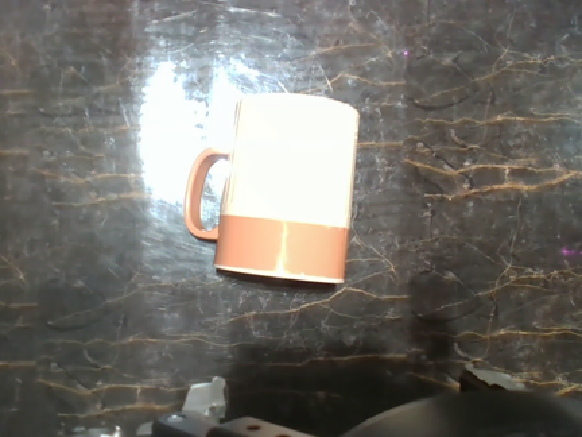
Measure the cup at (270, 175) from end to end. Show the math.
Real size ≈ 10.6 cm
Endpoints: (260, 276), (280, 93)
Apparent size = √((280 - 260)² + (276 - 93)²) = 184 px
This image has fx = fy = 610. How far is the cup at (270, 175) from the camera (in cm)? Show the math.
Distance = focal length · real size / apparent size = 610 · 10.6 / 184 = 35.1 cm
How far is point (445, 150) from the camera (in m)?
0.42
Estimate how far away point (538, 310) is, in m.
0.42
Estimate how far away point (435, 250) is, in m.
0.42
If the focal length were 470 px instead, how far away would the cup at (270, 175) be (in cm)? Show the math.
Distance = focal length · real size / apparent size = 470 · 10.6 / 184 = 27.1 cm
